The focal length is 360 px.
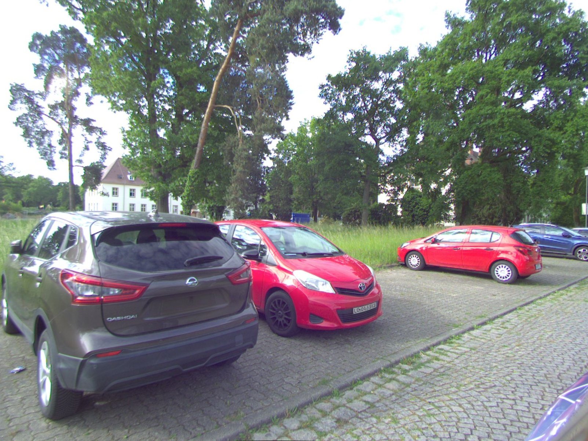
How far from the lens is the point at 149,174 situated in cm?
2855

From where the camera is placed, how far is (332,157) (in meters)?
42.1

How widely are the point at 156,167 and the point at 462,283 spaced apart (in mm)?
26954

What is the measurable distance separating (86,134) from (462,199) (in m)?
41.6

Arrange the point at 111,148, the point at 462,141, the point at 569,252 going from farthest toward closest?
1. the point at 462,141
2. the point at 111,148
3. the point at 569,252

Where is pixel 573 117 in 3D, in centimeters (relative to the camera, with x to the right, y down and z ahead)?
(2824, -1008, 3825)

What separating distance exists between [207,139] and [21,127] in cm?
2407

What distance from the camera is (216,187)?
29.1 m

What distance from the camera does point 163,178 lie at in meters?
30.6

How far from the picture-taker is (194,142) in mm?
27751

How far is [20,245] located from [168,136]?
2401 cm

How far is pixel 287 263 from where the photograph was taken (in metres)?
4.95

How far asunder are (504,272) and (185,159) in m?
28.4

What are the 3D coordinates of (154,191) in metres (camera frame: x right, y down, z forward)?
(-11.46, -2.27, 29.29)

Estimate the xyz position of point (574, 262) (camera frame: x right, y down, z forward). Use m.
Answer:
(11.43, 1.64, 15.49)

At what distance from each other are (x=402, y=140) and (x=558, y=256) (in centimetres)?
2400

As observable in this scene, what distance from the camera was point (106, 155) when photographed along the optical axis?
4049 centimetres

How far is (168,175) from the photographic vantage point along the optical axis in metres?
30.8

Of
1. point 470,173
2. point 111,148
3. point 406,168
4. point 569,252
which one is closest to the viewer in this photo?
point 569,252

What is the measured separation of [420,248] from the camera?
11.6 m

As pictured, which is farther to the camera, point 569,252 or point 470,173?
point 470,173

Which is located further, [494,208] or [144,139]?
[494,208]

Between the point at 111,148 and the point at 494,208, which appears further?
the point at 494,208
